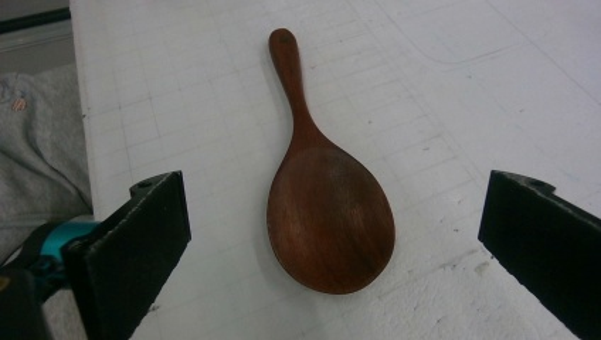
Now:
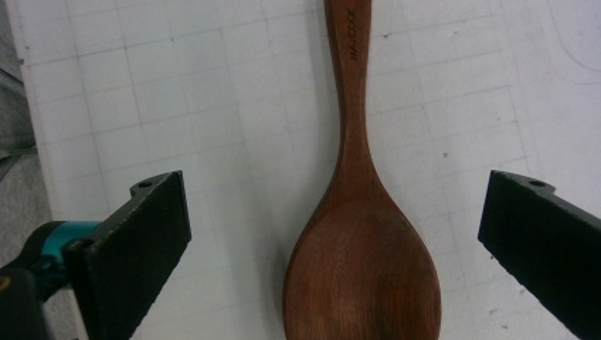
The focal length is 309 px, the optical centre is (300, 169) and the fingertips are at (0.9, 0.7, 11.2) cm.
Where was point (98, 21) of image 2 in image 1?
[134, 88]
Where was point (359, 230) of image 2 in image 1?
[315, 168]
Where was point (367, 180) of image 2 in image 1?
[314, 133]
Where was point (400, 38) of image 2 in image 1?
[322, 67]
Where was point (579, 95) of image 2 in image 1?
[446, 77]
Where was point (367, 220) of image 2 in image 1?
[320, 160]
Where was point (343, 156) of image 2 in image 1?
[294, 124]
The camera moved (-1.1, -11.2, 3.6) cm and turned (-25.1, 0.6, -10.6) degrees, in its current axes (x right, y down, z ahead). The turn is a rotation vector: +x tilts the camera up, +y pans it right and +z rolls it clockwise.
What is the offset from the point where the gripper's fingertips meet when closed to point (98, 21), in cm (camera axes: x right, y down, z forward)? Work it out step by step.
In image 1: (134, 88)
Lens distortion: small
With the camera's turn undone = (134, 88) rotated by (25.1, -0.6, 10.6) degrees = (119, -133)
Shift in y = -133 - 21 = -154 px
Pixels from centre = -133 - 169 = -302 px
Depth = (focal length * move down - pixels from centre * move ahead) / shift = (309 * (-11.2) - (-302) * 3.6) / (-154) = (-3460.8 - (-1087.2)) / (-154) = -2373.6 / (-154) = 15.4 cm
Right of the camera = (x - centre x) * depth / focal length = (98 - 300) * 15.4 / 309 = -10.1 cm
Down from the camera = (y - centre y) * depth / focal length = (21 - 169) * 15.4 / 309 = -7.4 cm
Offset = (right, down, depth) - fingertips = (-10.1, -7.4, 15.4) - (0.9, 0.7, 11.2) = (-11.0, -8.1, 4.2) cm
Between the fingers? no
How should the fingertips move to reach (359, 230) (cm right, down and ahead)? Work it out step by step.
In image 1: (315, 168)
Lens distortion: small
With the camera's turn undone = (315, 168) rotated by (25.1, -0.6, 10.6) degrees = (327, 27)
Shift in y = 27 - 230 = -203 px
Pixels from centre = 27 - 169 = -142 px
Depth = (focal length * move down - pixels from centre * move ahead) / shift = (309 * (-11.2) - (-142) * 3.6) / (-203) = (-3460.8 - (-511.2)) / (-203) = -2949.6 / (-203) = 14.5 cm
Right of the camera = (x - centre x) * depth / focal length = (359 - 300) * 14.5 / 309 = 2.8 cm
Down from the camera = (y - centre y) * depth / focal length = (230 - 169) * 14.5 / 309 = 2.9 cm
Offset = (right, down, depth) - fingertips = (2.8, 2.9, 14.5) - (0.9, 0.7, 11.2) = (1.9, 2.2, 3.3) cm
Between the fingers? no
